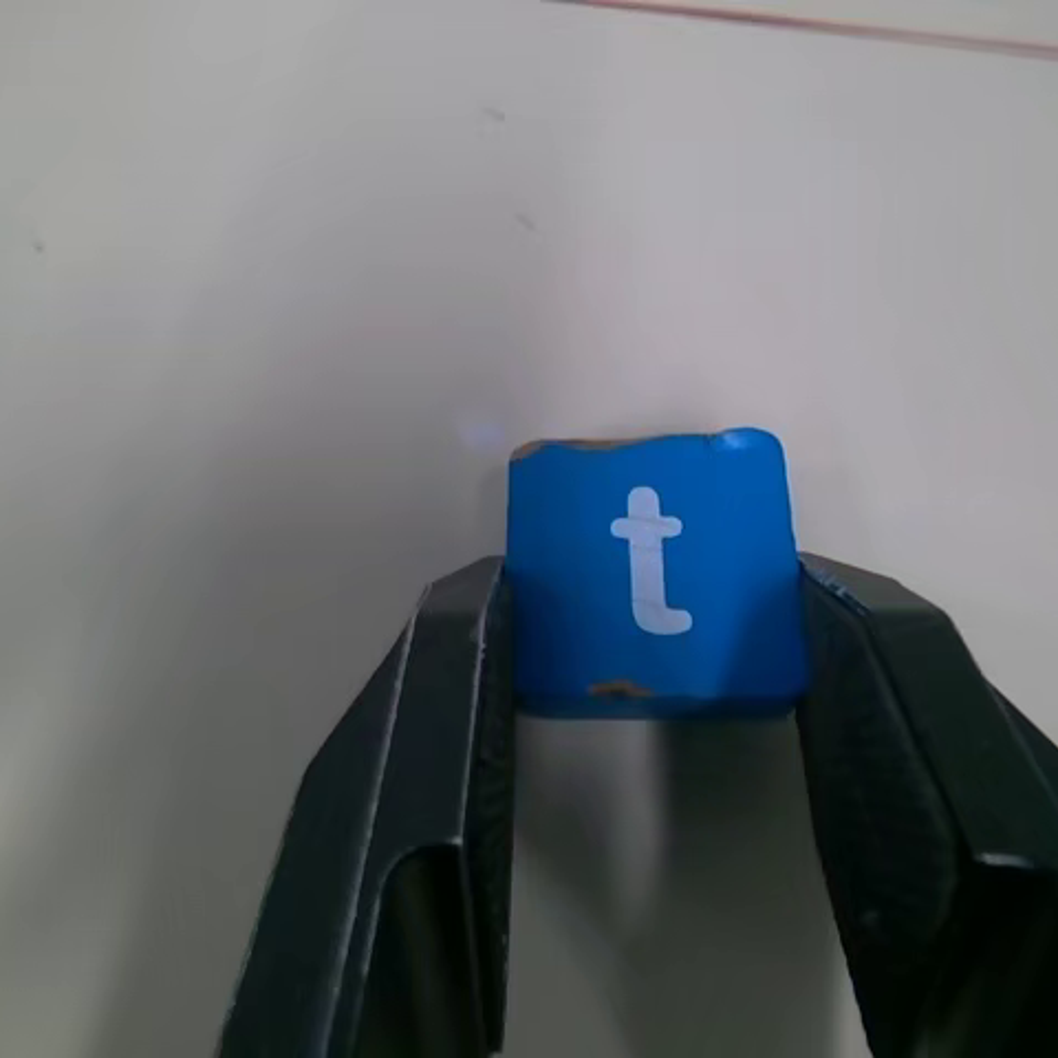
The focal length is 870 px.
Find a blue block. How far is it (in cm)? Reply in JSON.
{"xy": [649, 556], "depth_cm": 9.6}
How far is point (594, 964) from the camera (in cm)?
8.6
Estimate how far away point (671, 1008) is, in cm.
8.3
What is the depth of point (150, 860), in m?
0.093
